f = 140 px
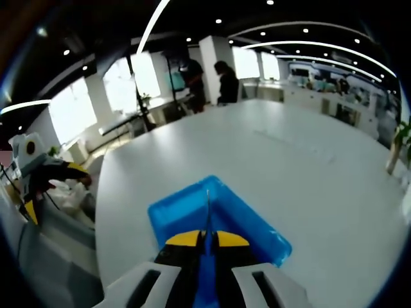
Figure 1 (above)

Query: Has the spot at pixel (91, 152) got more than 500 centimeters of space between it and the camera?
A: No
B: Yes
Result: A
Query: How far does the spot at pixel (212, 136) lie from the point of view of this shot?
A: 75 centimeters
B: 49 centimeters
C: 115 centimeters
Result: B
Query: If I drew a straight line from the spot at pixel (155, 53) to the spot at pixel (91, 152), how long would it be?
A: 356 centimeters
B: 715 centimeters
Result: A
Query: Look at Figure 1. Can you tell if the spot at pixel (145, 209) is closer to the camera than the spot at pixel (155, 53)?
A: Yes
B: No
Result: A
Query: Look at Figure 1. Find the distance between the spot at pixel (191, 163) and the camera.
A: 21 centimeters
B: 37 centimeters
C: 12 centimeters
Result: B
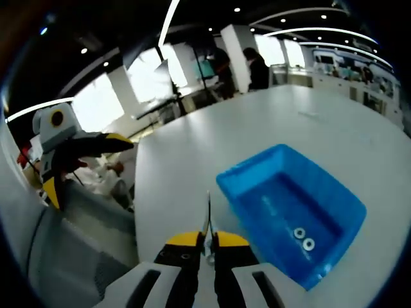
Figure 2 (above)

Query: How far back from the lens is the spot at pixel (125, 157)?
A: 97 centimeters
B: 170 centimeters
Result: A
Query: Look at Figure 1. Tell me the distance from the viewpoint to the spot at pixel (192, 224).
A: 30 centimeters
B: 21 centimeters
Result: B
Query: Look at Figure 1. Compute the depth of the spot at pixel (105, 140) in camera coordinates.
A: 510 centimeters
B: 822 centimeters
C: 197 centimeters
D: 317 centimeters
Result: D
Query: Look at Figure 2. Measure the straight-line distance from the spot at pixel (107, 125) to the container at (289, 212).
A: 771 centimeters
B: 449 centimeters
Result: B
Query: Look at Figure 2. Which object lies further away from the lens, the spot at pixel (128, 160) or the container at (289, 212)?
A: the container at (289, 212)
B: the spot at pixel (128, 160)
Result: B
